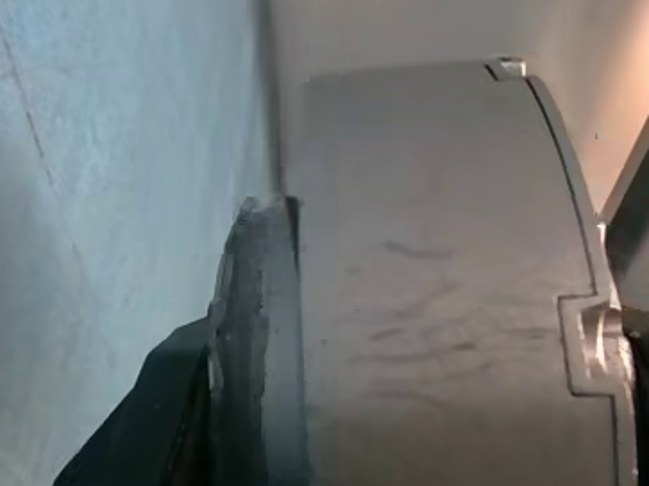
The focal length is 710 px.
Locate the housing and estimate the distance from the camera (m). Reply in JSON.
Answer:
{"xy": [438, 386], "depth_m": 0.065}

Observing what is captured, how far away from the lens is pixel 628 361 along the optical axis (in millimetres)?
65

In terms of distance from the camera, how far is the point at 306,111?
86 mm

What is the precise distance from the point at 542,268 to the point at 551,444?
0.66 inches

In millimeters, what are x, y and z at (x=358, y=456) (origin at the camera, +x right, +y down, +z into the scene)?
(3, 19, 64)

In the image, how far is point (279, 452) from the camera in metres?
0.070

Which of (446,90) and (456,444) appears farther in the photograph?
(446,90)

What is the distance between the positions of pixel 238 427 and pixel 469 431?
0.075 feet

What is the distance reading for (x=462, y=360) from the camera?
0.066 metres

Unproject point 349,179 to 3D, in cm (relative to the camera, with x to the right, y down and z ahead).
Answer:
(0.3, -0.7, 7.6)

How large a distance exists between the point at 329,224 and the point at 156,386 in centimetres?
2.5

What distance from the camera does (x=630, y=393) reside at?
65 mm

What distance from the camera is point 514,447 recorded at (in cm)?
6.4

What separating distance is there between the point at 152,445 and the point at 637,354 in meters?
0.051

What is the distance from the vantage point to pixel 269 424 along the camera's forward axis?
70 millimetres

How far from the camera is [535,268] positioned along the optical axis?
0.228 feet
